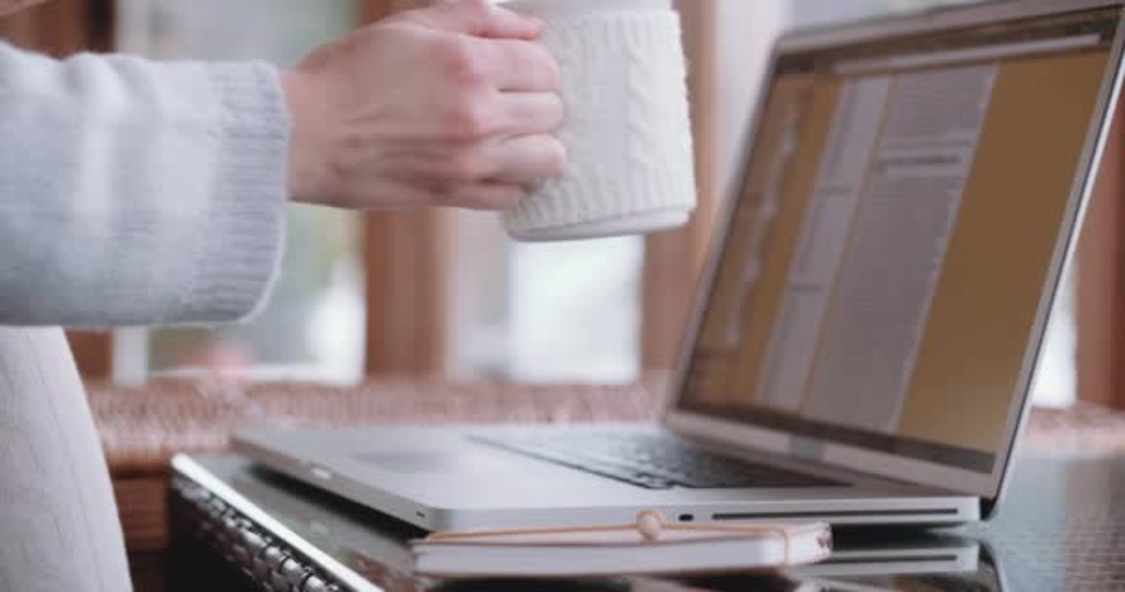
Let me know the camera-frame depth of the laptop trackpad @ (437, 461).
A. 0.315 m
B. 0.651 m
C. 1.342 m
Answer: C
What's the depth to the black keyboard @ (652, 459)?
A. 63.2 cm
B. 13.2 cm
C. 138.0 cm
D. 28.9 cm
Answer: C
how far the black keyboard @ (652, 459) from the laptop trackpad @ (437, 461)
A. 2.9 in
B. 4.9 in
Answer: B
